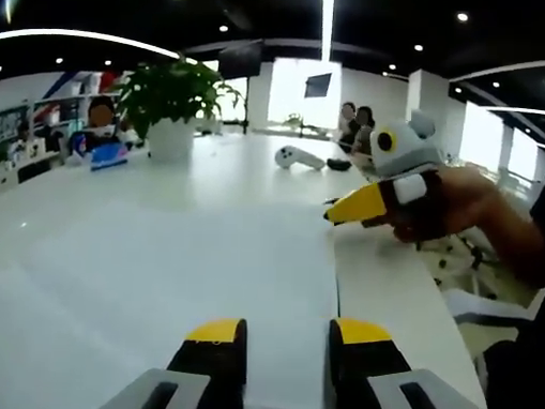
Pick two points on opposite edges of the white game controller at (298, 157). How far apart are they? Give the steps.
Actual size ≈ 11.9 cm
Opposite edges: (275, 156), (320, 158)
Apparent size = sqrt((320 - 275)^2 + (158 - 156)^2) = 45 px
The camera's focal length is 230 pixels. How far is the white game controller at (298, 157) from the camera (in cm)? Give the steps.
Depth = focal length * actual size / apparent size = 230 * 11.9 / 45 = 60.8 cm
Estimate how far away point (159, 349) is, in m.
0.102
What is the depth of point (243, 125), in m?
2.022
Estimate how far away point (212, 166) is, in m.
0.537
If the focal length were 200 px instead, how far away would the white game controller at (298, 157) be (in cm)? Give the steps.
Depth = focal length * actual size / apparent size = 200 * 11.9 / 45 = 52.9 cm
